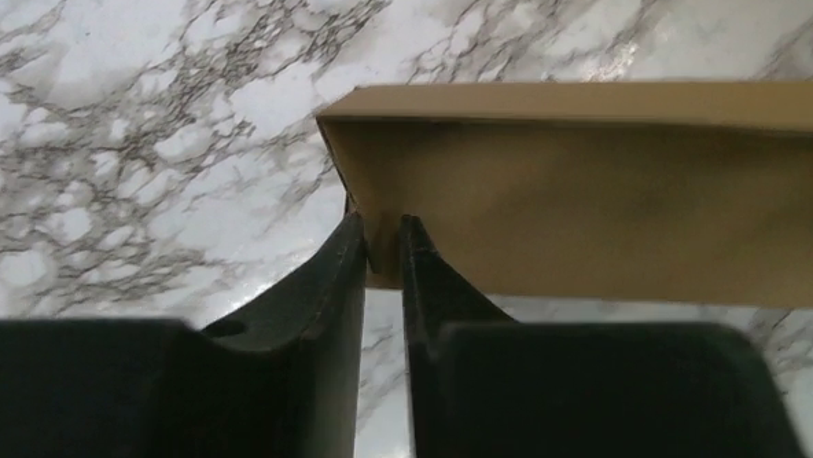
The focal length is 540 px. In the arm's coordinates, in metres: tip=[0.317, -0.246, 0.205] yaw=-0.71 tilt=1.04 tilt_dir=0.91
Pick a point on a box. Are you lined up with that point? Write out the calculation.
Box: pixel (628, 190)
Where the gripper would land, going straight down: (391, 229)
Error right in the picture: about 0.074 m
Error up in the picture: about 0.012 m
Picture right, in the arm's axes = (cos(yaw), sin(yaw)) = (cos(-0.71), sin(-0.71)) = (0.758, -0.652)
Picture up, in the arm's axes = (-sin(yaw), cos(yaw)) = (0.652, 0.758)
Move = error right * picture right + error up * picture up = 0.074 * (0.758, -0.652) + 0.012 * (0.652, 0.758) = (0.064, -0.039) m
Goal = tip + move = (0.317, -0.246) + (0.064, -0.039) = (0.381, -0.285) m
Length of the move = sqrt(0.064^2 + (-0.039)^2) = 0.075 m
Lined up (within 0.02 m)? 0.075 >= 0.02, so no
